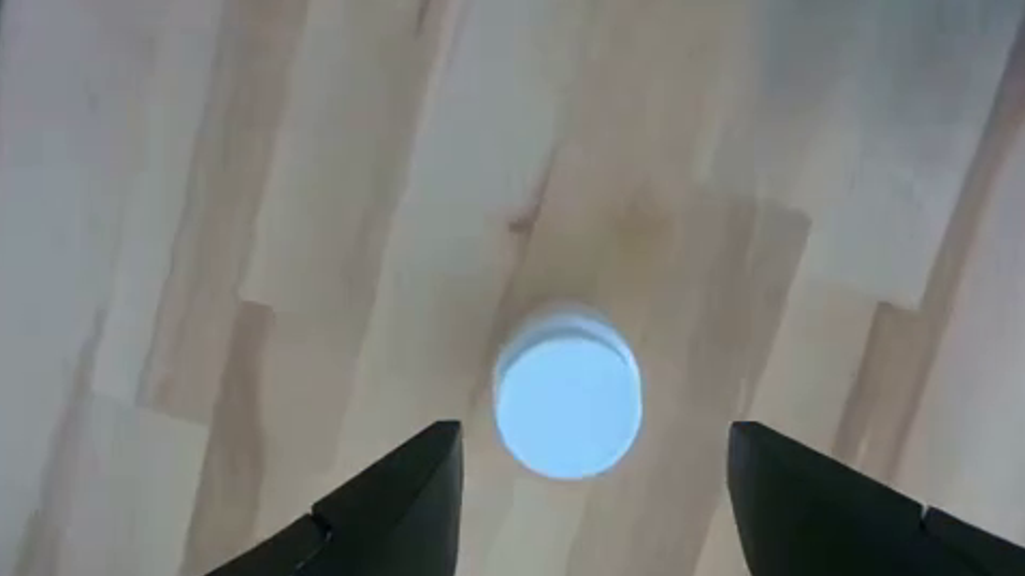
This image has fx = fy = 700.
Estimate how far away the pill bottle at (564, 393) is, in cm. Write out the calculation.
True size: about 3.6 cm
Opposite edges: (493, 393), (641, 393)
Apparent size = 641 - 493 = 148 px
Distance from the camera = focal length * true size / apparent size = 700 * 3.6 / 148 = 17.0 cm
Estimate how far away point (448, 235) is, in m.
0.235
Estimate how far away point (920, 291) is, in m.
0.234
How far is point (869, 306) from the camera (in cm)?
23.6
